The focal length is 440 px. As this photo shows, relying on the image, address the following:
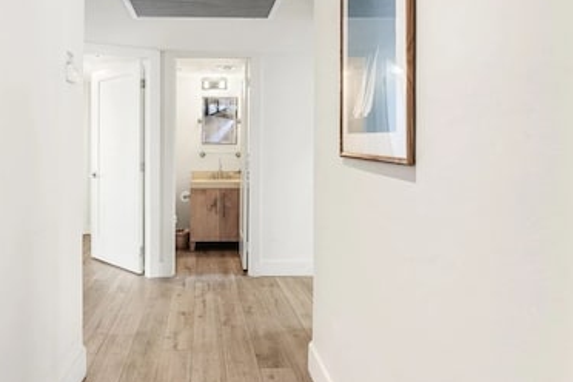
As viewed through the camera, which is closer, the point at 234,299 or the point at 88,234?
the point at 234,299

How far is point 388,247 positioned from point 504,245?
0.54 meters

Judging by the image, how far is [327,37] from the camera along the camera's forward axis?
6.75ft

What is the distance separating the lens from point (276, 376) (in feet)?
8.04

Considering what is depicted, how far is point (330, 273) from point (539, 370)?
1.29 metres

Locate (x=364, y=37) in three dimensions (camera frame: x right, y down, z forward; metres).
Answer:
(0.26, -0.53, 1.53)

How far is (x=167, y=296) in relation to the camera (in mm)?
3556

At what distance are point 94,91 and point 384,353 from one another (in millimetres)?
3804

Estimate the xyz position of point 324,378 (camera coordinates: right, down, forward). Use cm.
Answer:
(15, 86, 222)

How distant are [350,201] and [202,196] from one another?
3.48 m

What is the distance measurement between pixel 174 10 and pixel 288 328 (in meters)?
2.28

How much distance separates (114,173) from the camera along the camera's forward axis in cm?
410

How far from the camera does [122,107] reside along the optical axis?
12.9 ft

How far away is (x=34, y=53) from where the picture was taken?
150cm

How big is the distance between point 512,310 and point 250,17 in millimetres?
2729

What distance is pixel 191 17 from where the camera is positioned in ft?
9.83

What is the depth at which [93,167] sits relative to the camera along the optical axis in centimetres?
430

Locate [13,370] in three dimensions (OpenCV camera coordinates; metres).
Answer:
(-0.94, 0.61, 1.46)

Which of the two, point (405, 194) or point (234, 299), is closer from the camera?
point (405, 194)

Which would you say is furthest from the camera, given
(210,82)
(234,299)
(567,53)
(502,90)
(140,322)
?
(210,82)

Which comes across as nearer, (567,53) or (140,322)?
(567,53)

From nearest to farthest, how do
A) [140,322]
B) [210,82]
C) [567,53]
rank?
1. [567,53]
2. [140,322]
3. [210,82]

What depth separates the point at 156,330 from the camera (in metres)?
2.92
